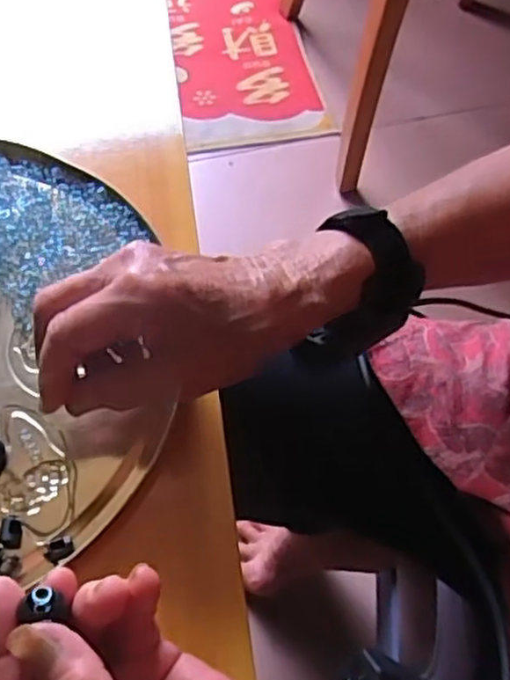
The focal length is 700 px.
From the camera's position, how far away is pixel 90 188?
43.3cm

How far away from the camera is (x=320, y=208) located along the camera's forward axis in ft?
3.940

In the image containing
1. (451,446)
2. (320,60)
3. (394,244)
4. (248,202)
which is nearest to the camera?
(394,244)

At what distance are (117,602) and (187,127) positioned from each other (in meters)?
1.033

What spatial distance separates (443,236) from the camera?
1.198 feet

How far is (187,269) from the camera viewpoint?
0.310m

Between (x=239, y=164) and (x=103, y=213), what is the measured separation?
2.481 ft

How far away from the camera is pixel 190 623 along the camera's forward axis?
336mm

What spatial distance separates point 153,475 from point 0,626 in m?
0.120

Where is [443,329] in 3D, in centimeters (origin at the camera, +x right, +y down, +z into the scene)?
(13.3, -0.8, 50.9)

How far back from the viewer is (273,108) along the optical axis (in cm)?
120.5

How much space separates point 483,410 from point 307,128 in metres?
0.826

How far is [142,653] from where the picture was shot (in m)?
0.284

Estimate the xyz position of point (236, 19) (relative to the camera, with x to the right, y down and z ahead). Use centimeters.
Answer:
(-3.7, -59.9, 130.7)

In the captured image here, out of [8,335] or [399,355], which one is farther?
[399,355]

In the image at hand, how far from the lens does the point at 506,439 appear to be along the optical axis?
0.423m

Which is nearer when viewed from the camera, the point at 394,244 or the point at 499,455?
the point at 394,244

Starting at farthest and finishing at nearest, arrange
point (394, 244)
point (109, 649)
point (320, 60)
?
1. point (320, 60)
2. point (394, 244)
3. point (109, 649)

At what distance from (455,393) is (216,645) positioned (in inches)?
8.87

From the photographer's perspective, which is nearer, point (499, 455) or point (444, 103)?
point (499, 455)

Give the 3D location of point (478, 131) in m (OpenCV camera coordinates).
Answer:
(0.391, -0.368, 1.267)

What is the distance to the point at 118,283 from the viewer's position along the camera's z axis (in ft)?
0.967

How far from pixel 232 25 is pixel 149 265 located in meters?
1.141
